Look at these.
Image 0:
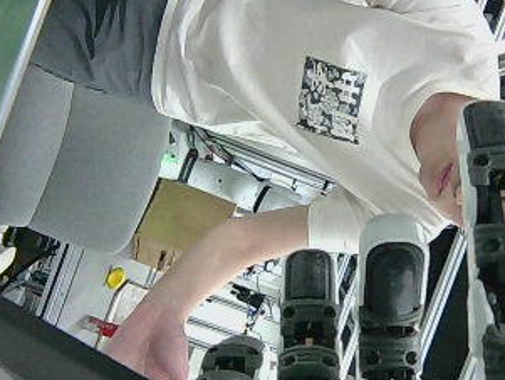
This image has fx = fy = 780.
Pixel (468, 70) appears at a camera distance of forty-five inches.
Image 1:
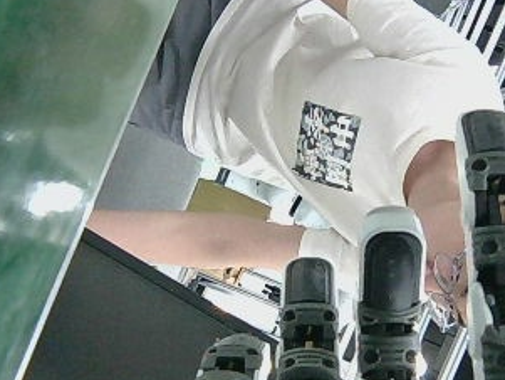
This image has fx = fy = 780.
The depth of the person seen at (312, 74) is fifty-two inches.
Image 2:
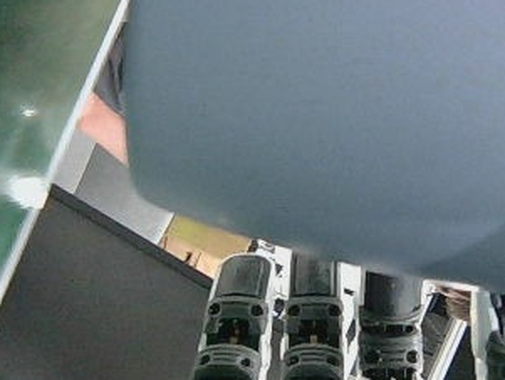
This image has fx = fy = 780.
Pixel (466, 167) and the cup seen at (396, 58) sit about one inch from each other.
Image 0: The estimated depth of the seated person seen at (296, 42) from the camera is forty-nine inches.
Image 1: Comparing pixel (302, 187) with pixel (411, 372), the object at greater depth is pixel (302, 187).
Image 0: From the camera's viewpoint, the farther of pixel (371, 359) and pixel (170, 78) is pixel (170, 78).
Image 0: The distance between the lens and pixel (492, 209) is eight inches.
